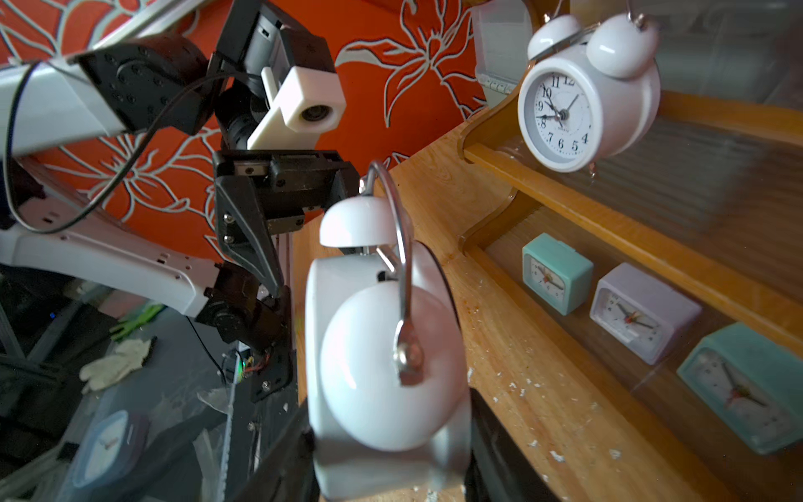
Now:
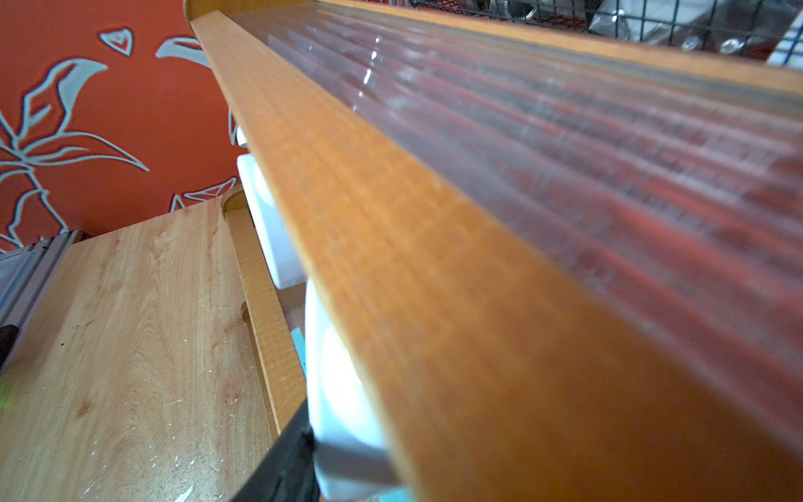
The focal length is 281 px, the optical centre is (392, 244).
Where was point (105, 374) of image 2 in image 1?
hidden
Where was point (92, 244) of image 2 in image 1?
[307, 229]
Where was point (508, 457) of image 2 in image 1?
moved
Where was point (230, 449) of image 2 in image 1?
[491, 344]
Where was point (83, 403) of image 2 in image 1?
hidden
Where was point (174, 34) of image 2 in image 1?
[346, 41]
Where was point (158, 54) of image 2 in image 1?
[336, 63]
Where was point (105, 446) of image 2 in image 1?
hidden
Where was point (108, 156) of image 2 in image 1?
hidden
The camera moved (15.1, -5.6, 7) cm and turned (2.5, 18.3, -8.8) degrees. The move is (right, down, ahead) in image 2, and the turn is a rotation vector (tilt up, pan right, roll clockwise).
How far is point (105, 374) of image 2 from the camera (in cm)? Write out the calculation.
In image 1: hidden, so can't triangulate
Estimated depth ≈ 34.8 cm
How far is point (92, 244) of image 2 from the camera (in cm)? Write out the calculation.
In image 1: (307, 229)
Lens distortion: small
Corrected for the turn = (307, 229) rotated by (-2.5, -18.3, 8.8) degrees = (198, 217)
Disparity in x = 198 - 92 = 106 px
Pixels from centre = 198 - 392 = -194 px
Depth = (focal length × move right - pixels from centre × move ahead) / disparity = (281 × 15.1 - (-194) × 7) / 106 = (4243.1 - (-1358)) / 106 = 5601.1 / 106 = 52.8 cm
